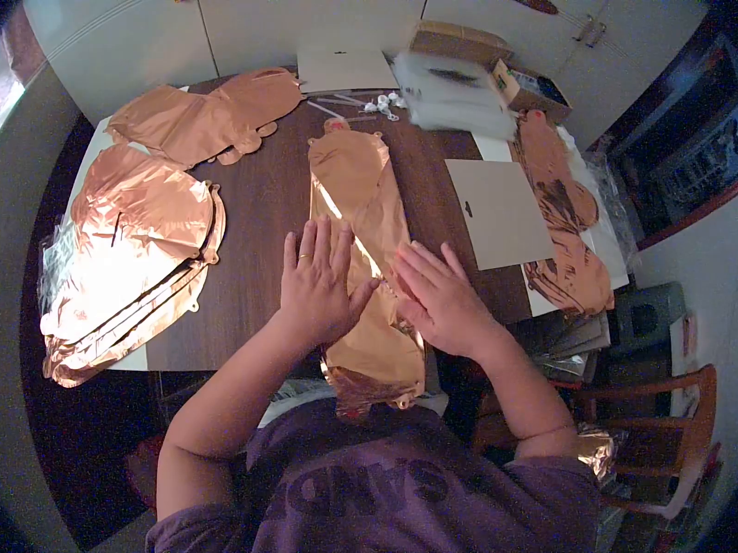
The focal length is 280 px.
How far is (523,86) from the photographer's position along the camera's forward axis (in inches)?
18.62

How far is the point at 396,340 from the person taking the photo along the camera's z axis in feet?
1.120

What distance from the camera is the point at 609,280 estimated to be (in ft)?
1.392

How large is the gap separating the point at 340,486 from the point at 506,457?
8.83 inches

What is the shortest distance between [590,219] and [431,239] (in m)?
0.384

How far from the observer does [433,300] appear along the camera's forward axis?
0.305m

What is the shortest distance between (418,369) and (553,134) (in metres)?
0.576

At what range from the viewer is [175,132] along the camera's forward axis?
0.376m

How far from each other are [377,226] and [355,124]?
0.197m

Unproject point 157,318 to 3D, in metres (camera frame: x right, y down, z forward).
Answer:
(-0.284, 0.059, 0.301)

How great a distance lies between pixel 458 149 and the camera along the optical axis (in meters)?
0.436

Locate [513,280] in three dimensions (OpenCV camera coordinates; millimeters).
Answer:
(218, 8, 387)

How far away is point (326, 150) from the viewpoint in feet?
1.300

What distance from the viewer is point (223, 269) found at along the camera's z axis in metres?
0.335

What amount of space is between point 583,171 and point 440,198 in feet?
1.364

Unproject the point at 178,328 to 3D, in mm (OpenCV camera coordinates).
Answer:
(-248, 70, 305)

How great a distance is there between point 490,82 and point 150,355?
0.813m

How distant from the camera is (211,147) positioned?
37.6 centimetres
